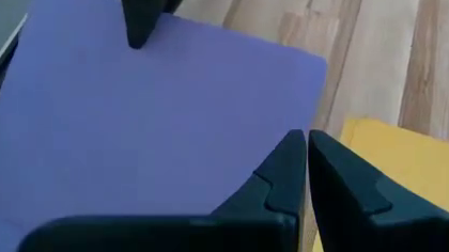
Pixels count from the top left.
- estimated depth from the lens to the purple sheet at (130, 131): 0.334m.
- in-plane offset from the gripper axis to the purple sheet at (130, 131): Left by 0.152m / down by 0.098m.
